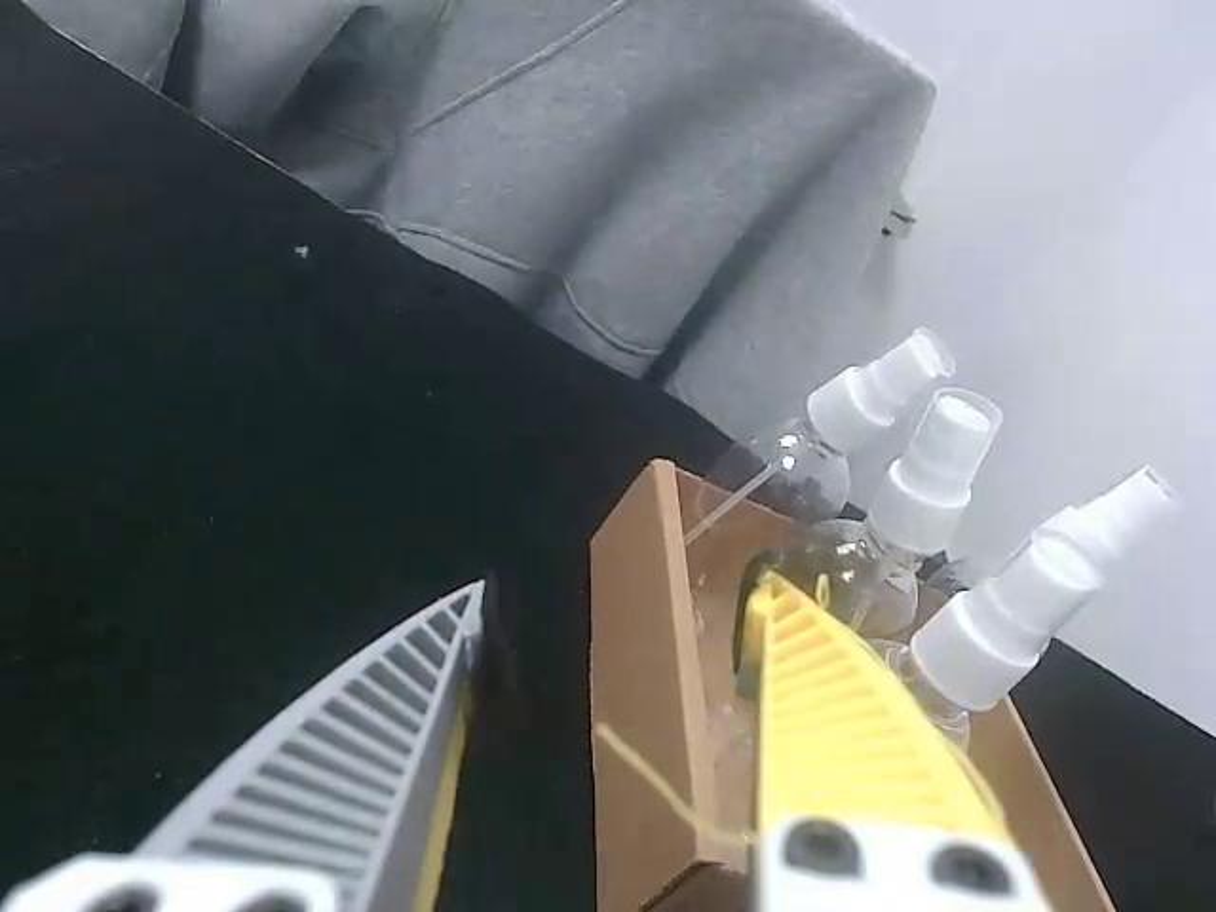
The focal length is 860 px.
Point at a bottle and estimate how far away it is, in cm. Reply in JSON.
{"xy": [791, 470], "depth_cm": 27.6}
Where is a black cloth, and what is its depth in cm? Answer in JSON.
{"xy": [280, 432], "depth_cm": 31.5}
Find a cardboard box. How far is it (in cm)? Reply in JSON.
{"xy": [652, 688], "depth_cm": 25.2}
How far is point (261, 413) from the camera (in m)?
0.32
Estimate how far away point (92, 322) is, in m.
0.31
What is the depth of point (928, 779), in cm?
8.9
